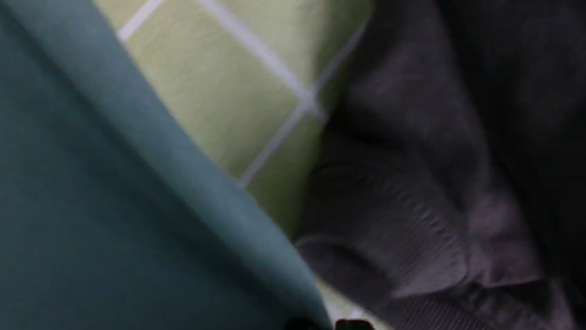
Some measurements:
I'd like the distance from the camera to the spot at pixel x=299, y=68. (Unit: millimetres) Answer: 173 millimetres.
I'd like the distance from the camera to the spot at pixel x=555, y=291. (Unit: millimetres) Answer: 167 millimetres.
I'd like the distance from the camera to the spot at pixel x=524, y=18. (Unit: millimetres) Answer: 151 millimetres.
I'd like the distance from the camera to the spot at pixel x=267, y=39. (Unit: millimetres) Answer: 171 millimetres.
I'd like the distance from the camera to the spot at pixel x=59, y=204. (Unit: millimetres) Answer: 137 millimetres.
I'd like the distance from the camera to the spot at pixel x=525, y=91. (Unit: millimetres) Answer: 157 millimetres.
